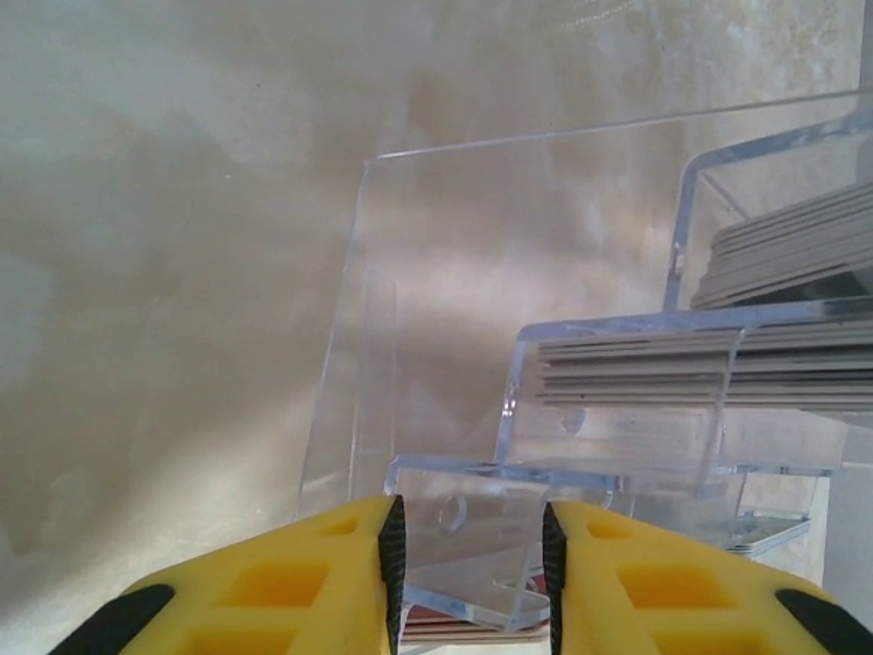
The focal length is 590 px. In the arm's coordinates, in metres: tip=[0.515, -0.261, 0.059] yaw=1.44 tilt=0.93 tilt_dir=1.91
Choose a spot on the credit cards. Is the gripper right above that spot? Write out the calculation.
Credit cards: pixel (837, 376)
Spot straight below the gripper: (456, 521)
Gap right in the picture ≈ 0.005 m
Gap up in the picture ≈ 0.029 m
Picture right, in the arm's axes = (cos(yaw), sin(yaw)) = (cos(1.44), sin(1.44)) = (0.130, 0.991)
Picture up, in the arm's axes = (-sin(yaw), cos(yaw)) = (-0.991, 0.130)
Move = gap right · picture right + gap up · picture up = 0.005 · (0.130, 0.991) + 0.029 · (-0.991, 0.130) = (-0.028, 0.009) m
New position = tip + move = (0.515, -0.261) + (-0.028, 0.009) = (0.487, -0.252) m
Distance to move = √((-0.028)² + 0.009²) = 0.029 m
Lined up (within 0.02 m)? 0.029 ≥ 0.02, so no
